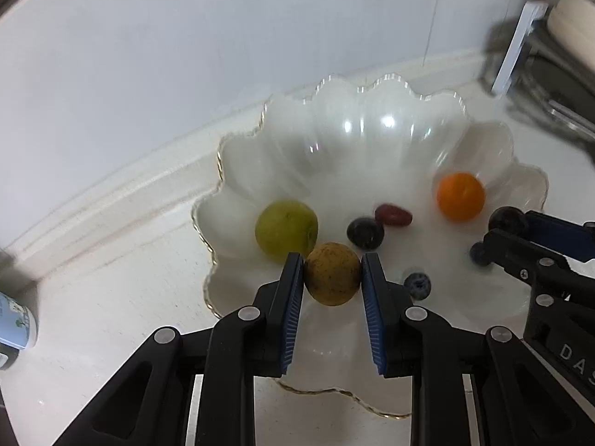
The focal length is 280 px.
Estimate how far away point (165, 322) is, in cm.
19.5
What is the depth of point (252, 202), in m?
0.23
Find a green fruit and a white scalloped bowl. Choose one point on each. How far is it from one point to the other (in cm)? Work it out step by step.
Green fruit: at (287, 224), depth ~ 19.7 cm
White scalloped bowl: at (349, 149), depth ~ 28.1 cm
Difference in the image plane ~ 8.0 cm
Depth difference = 28.1 - 19.7 = 8.4 cm
Distance = sqrt(difference in the image plane**2 + depth difference**2) = sqrt(8.0**2 + 8.4**2) = 11.6 cm
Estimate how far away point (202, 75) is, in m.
0.20
